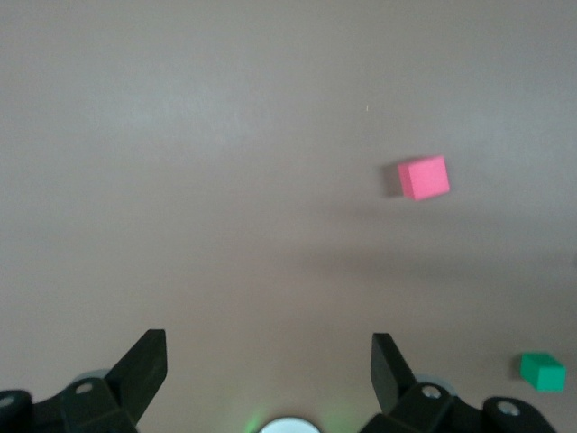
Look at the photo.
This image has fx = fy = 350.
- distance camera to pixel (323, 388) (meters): 0.716
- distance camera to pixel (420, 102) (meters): 0.607
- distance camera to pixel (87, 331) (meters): 0.696
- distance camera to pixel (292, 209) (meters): 0.645
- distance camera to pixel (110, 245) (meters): 0.662
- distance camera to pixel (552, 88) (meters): 0.601
